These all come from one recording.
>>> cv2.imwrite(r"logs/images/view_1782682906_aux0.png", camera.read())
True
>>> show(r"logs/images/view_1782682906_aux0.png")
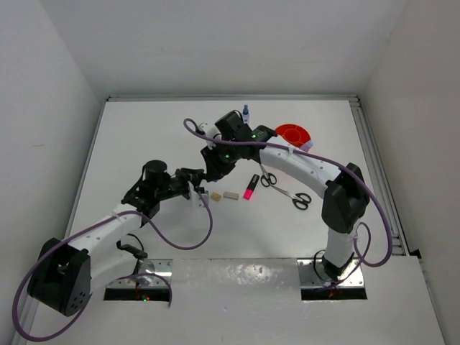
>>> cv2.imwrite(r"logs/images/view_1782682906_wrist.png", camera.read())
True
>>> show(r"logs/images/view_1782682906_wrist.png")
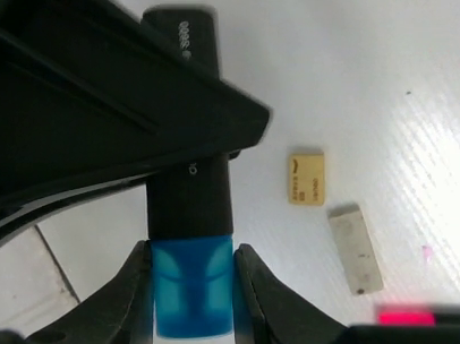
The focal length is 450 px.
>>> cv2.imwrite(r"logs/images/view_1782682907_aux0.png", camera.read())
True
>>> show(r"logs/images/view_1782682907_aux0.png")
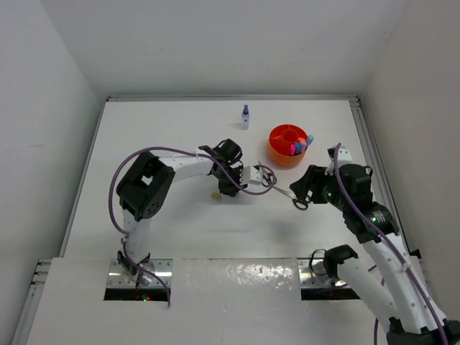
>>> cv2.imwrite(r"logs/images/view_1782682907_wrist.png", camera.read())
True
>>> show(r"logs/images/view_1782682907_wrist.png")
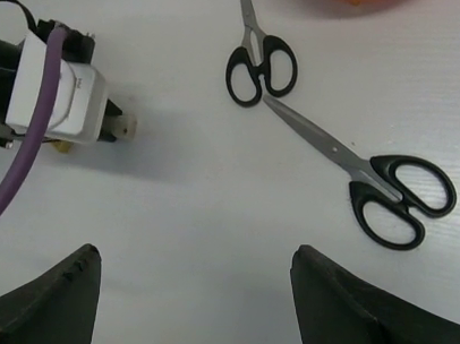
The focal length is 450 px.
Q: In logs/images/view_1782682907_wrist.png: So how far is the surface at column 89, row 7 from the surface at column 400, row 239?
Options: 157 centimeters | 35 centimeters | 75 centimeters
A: 35 centimeters
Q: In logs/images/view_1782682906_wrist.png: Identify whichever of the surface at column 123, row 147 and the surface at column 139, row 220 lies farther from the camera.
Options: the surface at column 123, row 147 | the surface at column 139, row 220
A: the surface at column 139, row 220
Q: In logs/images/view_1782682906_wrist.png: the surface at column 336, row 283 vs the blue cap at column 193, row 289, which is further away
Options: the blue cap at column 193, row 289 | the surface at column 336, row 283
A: the surface at column 336, row 283
